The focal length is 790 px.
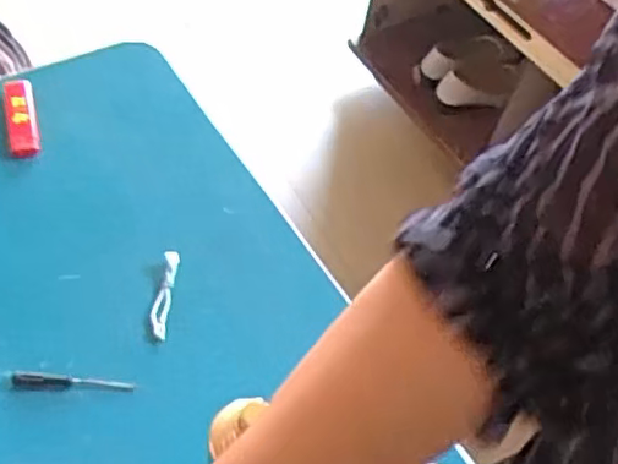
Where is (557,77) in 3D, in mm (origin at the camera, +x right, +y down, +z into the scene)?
(406, -252, 1292)

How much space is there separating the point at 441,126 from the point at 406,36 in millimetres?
281

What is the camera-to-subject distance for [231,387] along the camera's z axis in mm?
586

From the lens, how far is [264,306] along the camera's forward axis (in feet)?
2.036

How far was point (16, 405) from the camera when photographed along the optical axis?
1.790 feet

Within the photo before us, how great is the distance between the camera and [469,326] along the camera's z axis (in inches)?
12.86

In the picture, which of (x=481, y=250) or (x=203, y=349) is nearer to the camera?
(x=481, y=250)

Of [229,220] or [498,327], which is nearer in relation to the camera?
[498,327]

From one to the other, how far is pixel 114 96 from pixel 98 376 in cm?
27.2

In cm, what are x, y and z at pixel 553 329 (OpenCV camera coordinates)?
(9.9, 4.0, 32.1)

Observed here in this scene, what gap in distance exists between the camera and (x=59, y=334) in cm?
58.0

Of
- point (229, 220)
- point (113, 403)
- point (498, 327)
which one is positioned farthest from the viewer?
point (229, 220)

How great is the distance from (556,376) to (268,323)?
314 mm

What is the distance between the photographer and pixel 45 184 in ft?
2.153

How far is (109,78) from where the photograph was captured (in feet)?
2.370

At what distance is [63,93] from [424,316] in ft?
1.603

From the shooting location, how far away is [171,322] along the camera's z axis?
60.0 centimetres

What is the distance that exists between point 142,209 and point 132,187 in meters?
0.026

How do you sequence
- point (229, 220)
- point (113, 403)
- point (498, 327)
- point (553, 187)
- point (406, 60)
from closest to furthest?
1. point (553, 187)
2. point (498, 327)
3. point (113, 403)
4. point (229, 220)
5. point (406, 60)

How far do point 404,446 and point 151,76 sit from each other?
495mm

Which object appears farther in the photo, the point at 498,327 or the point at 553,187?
the point at 498,327

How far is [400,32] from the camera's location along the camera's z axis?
1.670 metres

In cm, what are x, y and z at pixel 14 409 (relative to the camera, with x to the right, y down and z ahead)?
(-20.5, 12.3, 54.5)
